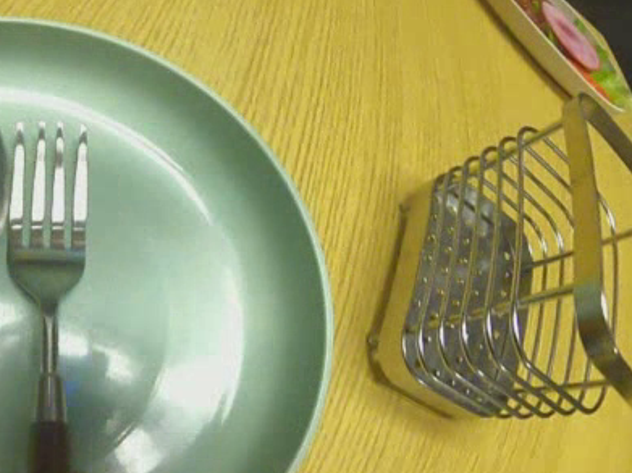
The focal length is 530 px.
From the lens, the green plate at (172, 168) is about seven inches away.
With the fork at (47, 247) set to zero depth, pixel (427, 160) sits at five inches.
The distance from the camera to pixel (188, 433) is six inches.
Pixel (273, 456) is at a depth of six inches.
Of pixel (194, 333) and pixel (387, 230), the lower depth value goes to pixel (194, 333).
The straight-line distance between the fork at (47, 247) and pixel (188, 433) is three inches.
